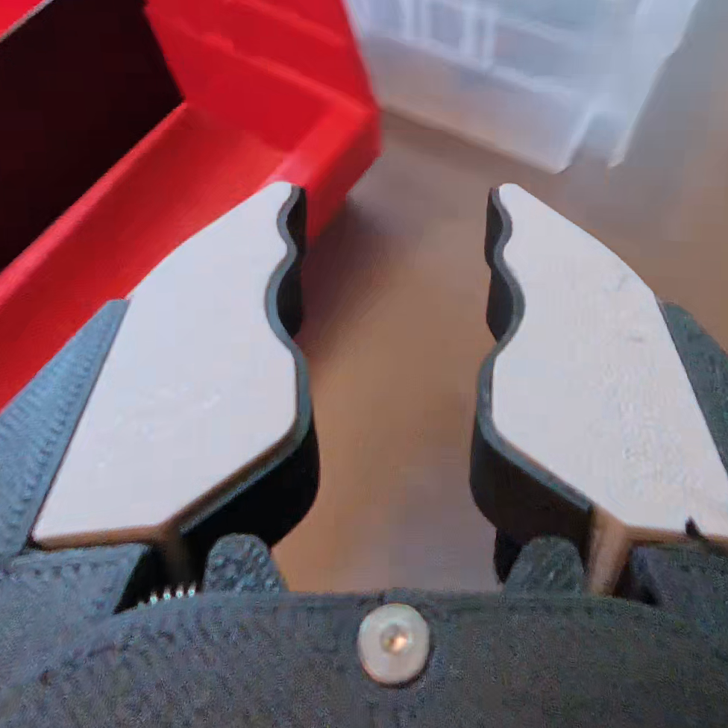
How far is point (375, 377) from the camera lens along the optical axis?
0.220 metres

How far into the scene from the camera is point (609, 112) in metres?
0.195

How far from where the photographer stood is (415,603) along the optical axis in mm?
58

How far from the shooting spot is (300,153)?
18.8 cm

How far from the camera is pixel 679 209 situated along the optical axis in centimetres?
22.2

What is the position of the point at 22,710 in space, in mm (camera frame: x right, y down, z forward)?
(-26, 25, 54)

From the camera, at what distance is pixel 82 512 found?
0.230ft

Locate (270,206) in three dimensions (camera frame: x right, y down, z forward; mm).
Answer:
(-18, -31, 113)

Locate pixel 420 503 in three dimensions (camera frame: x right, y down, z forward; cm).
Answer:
(1.9, 4.2, 20.7)

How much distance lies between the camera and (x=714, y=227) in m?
0.219

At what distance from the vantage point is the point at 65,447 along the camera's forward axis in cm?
7.6

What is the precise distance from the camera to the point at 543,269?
0.318ft
